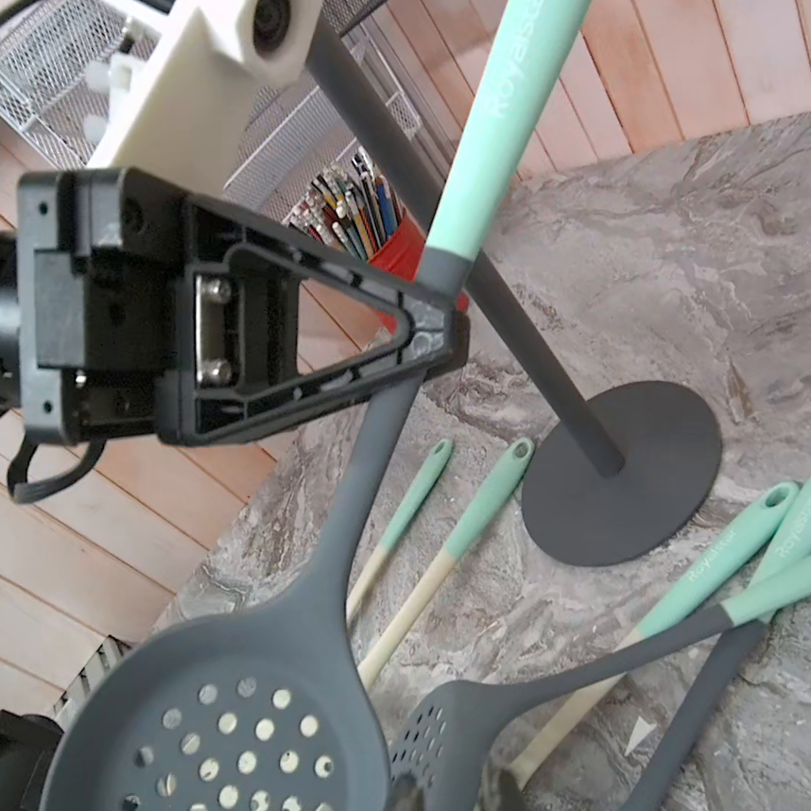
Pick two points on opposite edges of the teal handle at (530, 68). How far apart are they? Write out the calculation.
Real size ≈ 1.8 cm
Edge pixels: (490, 53), (556, 79)
Apparent size = √((556 − 490)² + (79 − 53)²) = 71 px
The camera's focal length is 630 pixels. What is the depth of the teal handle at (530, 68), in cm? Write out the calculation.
Depth = focal length × real size ÷ apparent size = 630 × 1.8 ÷ 71 = 16.0 cm
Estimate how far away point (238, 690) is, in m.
0.195
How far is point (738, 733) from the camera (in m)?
0.292
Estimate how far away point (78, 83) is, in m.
0.597
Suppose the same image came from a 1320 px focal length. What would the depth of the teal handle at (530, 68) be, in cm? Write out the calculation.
Depth = focal length × real size ÷ apparent size = 1320 × 1.8 ÷ 71 = 33.5 cm
